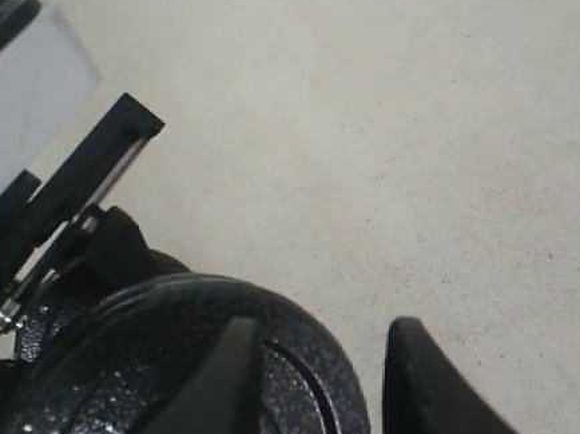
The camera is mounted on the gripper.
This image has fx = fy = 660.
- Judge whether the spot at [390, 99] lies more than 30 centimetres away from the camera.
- Yes.
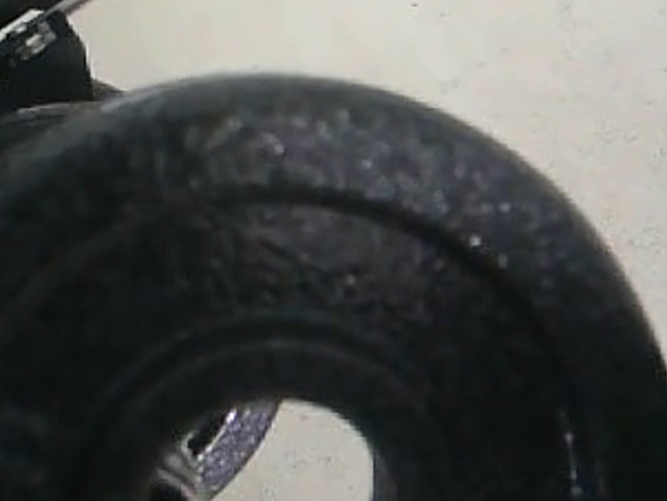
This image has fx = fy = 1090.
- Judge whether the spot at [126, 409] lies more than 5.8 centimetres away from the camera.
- Yes.
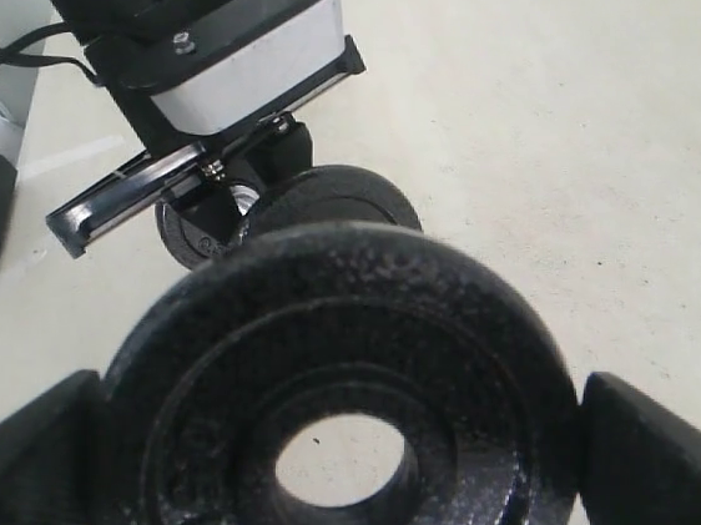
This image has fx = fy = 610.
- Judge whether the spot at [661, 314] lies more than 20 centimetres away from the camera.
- Yes.
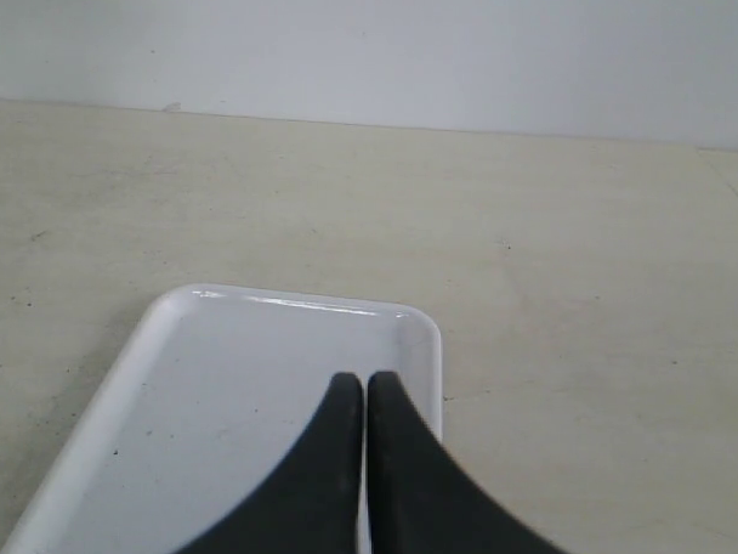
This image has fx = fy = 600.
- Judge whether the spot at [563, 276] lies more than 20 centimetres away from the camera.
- Yes.
